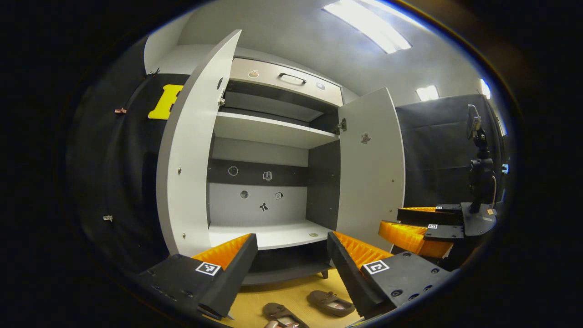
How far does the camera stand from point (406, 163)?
78.1cm

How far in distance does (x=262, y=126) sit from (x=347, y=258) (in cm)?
48.5

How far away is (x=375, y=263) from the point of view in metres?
0.066

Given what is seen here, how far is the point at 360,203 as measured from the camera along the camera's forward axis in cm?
43.8

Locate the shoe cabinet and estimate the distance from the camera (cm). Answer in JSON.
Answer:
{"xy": [268, 132], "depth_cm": 54.2}

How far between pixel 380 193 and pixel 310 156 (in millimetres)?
446

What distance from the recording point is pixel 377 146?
395 mm

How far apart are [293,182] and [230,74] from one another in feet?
2.055

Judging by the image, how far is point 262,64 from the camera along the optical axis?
449 mm

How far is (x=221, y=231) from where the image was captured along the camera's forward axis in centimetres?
46.5

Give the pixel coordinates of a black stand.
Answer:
[480,162]

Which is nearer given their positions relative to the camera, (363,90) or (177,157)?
(177,157)

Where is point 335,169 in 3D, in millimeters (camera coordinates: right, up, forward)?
(183, -13, 579)

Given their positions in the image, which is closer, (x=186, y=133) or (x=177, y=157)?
(x=177, y=157)

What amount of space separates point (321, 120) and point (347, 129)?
0.681 feet

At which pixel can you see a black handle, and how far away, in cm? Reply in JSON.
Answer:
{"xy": [292, 78], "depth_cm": 49.4}

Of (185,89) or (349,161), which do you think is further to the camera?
(349,161)

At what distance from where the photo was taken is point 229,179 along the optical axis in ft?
2.012

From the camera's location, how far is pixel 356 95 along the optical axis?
2159 mm

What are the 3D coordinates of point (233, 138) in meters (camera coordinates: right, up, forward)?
(-0.265, 0.147, 0.623)
